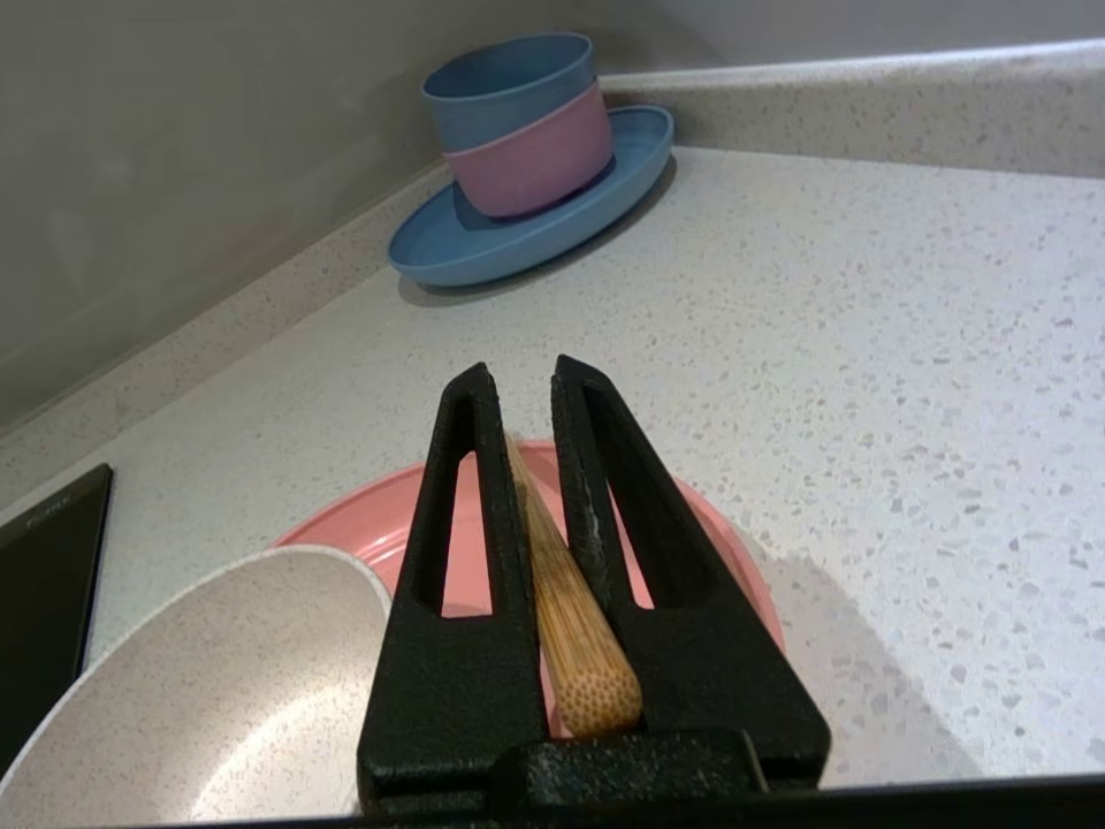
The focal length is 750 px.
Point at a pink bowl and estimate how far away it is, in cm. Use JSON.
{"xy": [520, 170], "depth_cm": 42.8}
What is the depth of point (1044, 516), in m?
0.172
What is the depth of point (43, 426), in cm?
51.8
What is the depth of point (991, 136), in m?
0.284
